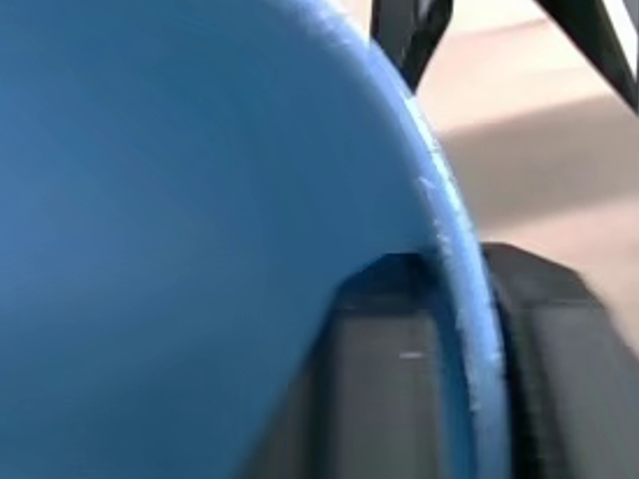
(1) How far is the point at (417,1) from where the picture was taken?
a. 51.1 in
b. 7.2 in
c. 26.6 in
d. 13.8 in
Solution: b
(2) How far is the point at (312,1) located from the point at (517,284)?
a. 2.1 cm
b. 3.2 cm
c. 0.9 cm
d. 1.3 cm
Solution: b
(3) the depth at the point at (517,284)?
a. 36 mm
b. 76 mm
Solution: b
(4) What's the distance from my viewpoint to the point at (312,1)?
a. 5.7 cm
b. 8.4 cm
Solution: b
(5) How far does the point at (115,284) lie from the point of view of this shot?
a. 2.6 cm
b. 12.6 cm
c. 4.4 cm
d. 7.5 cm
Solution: b
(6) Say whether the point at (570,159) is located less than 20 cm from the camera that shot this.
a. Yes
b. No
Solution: b
